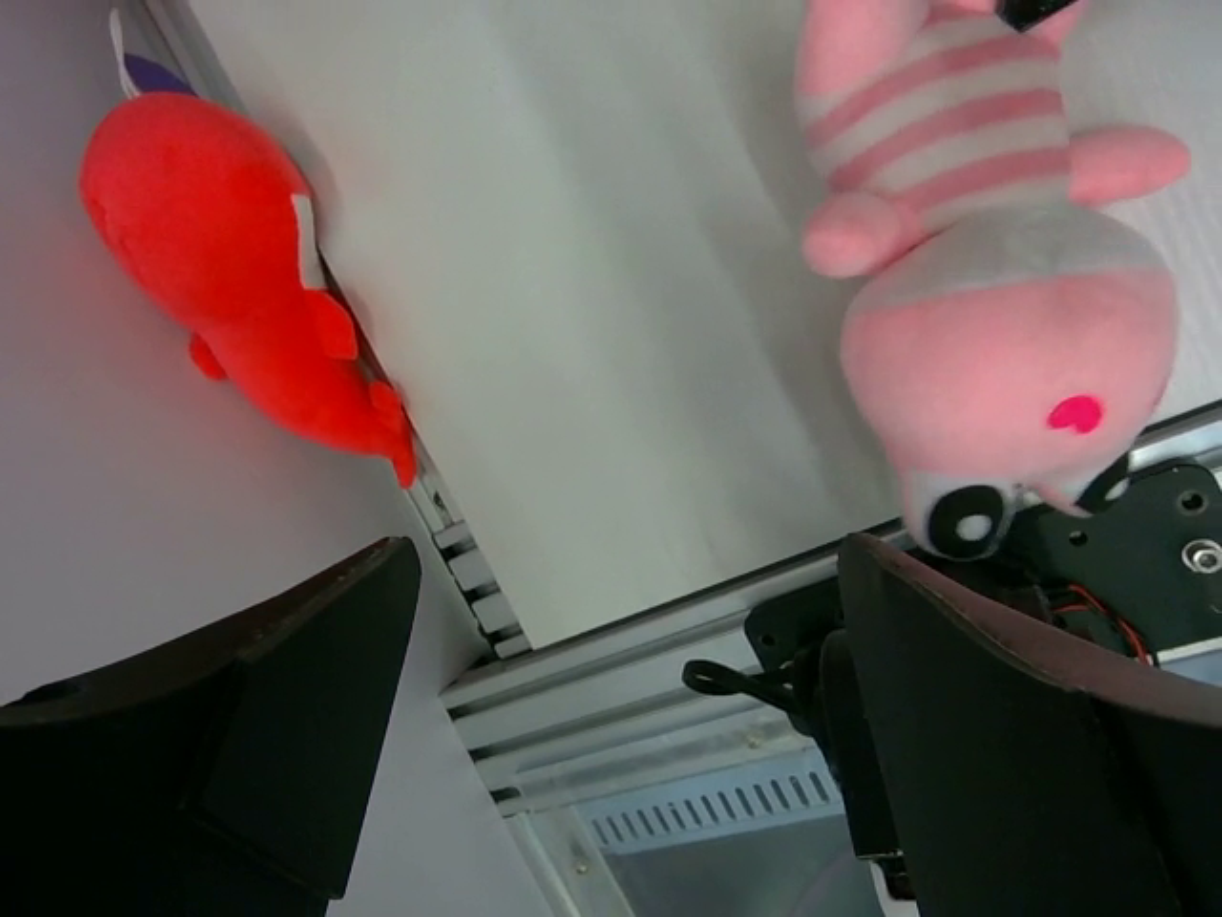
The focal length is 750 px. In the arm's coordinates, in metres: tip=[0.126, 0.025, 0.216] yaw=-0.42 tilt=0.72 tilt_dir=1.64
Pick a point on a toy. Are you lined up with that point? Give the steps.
Toy: pixel (197, 201)
Where the gripper would land if lowered straight down: (808, 396)
Gap right in the image ≈ -0.268 m
Gap up in the image ≈ 0.090 m
Image right, in the arm's axes = (cos(yaw), sin(yaw)) = (cos(-0.42), sin(-0.42)) = (0.913, -0.408)
Image up, in the arm's axes = (-sin(yaw), cos(yaw)) = (0.408, 0.913)
Move = gap right × image right + gap up × image up = -0.268 × (0.913, -0.408) + 0.090 × (0.408, 0.913) = (-0.208, 0.192) m
New position = tip + move = (0.126, 0.025) + (-0.208, 0.192) = (-0.082, 0.217) m
Length of the move = √((-0.208)² + 0.192²) = 0.283 m
Lined up (within 0.02 m)? 0.283 ≥ 0.02, so no
